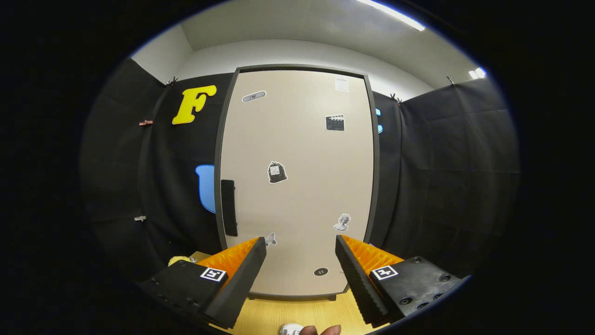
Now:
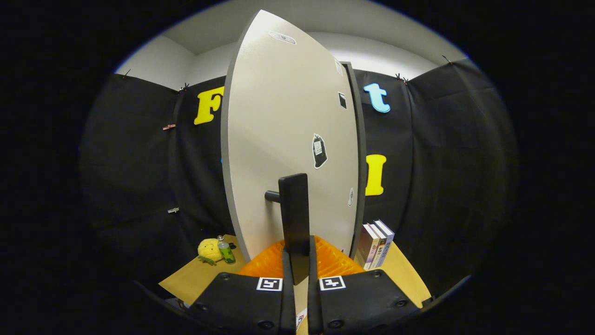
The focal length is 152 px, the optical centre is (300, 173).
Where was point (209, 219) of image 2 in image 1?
[177, 232]
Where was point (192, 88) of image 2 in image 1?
[179, 83]
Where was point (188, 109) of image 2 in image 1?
[169, 105]
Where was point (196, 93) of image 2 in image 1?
[182, 89]
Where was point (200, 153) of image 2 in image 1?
[174, 158]
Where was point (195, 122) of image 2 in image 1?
[173, 121]
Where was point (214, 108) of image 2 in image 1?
[197, 108]
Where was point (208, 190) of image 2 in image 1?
[178, 199]
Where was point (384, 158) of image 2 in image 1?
hidden
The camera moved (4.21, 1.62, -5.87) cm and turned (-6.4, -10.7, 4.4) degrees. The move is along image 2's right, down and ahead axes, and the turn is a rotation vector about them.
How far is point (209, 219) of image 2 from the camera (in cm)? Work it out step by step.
In image 1: (177, 232)
Lens distortion: too large to triangulate
Depth by eye ≈ 92.6 cm
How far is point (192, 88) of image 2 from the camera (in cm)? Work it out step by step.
In image 1: (179, 83)
Lens distortion: too large to triangulate
Depth by eye ≈ 78.2 cm
